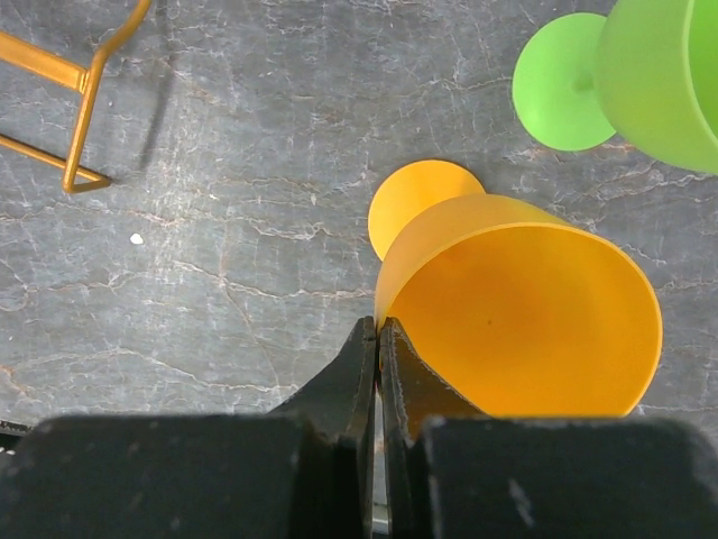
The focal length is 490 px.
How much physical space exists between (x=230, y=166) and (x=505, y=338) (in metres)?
0.191

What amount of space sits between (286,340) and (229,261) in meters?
0.063

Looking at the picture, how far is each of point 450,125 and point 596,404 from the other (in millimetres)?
184

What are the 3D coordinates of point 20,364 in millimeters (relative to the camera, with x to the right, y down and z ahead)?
(-221, 62, 326)

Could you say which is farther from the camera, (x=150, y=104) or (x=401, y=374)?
(x=150, y=104)

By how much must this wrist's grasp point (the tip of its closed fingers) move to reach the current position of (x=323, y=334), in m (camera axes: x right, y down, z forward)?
(-0.029, 0.024, 0.168)

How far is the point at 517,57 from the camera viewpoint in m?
0.269

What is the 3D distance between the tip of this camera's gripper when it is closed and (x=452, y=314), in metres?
0.044

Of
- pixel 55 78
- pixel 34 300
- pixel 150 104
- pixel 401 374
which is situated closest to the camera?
pixel 401 374

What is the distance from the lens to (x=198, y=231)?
0.983 ft

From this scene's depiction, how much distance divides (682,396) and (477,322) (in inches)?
9.63

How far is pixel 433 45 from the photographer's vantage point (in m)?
0.268

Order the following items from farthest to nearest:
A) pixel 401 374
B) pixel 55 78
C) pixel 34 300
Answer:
pixel 34 300, pixel 55 78, pixel 401 374

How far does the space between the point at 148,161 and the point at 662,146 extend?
261 millimetres

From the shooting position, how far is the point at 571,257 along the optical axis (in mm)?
161

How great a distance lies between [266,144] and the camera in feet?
0.935

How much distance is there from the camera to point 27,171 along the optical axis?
291mm

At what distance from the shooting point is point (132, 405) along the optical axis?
333 mm

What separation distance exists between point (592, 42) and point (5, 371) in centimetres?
41.7

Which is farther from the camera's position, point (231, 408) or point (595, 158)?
point (231, 408)

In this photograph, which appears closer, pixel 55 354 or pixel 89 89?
pixel 89 89

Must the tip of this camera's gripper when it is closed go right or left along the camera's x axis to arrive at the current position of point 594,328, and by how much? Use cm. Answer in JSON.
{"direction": "right", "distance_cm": 7.3}

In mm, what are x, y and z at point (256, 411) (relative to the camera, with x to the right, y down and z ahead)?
(-70, 97, 334)

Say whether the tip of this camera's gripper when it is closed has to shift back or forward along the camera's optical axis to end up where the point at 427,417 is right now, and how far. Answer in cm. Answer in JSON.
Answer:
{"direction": "back", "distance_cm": 7.4}

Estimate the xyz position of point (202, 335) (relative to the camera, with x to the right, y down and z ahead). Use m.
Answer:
(-0.101, 0.043, 0.319)

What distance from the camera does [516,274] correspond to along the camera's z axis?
0.177m

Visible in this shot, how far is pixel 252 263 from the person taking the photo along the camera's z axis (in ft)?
1.000
